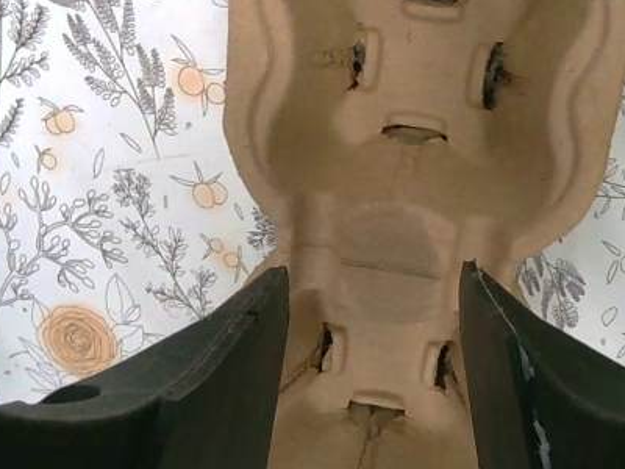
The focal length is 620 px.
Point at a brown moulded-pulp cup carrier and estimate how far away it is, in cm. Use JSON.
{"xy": [432, 14], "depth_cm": 19.4}
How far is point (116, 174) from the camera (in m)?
0.260
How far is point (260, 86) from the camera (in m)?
0.166
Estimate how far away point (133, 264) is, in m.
0.274
